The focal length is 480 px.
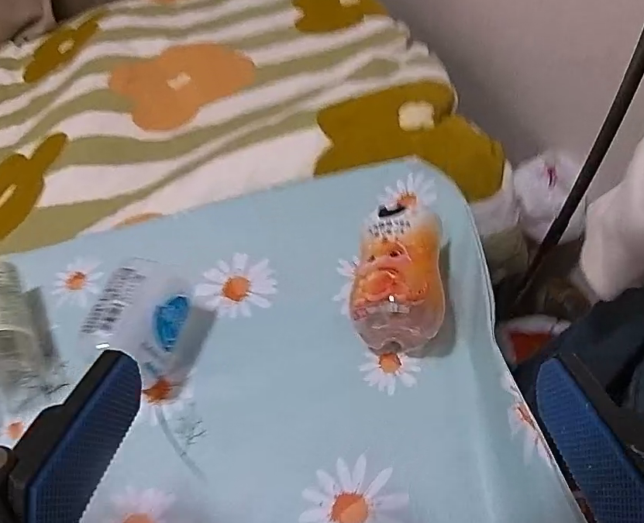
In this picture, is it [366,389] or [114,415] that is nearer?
[114,415]

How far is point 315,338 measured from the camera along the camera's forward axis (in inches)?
12.95

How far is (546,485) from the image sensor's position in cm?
21.6

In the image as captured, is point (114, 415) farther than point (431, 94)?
No

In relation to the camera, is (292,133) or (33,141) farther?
(33,141)

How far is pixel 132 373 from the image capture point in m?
0.107

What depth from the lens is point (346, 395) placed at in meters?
0.303

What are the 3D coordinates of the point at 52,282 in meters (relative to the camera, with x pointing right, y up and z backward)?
(-0.241, -0.023, -0.377)

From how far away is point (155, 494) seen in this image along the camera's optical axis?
272 millimetres

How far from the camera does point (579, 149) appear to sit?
0.686 meters

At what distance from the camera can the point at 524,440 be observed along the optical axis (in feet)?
0.741

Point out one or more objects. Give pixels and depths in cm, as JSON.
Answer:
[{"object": "white cup", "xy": [152, 315], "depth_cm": 29.3}, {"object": "orange cup", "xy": [400, 288], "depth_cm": 27.8}]

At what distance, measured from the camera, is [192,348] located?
0.333m

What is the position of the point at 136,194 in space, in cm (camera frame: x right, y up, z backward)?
(-27.4, 9.5, -66.2)

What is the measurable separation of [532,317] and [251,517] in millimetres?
644

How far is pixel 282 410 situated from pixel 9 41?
4.841 feet

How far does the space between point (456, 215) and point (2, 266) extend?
1.212ft

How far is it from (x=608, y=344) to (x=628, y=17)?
1.666 feet
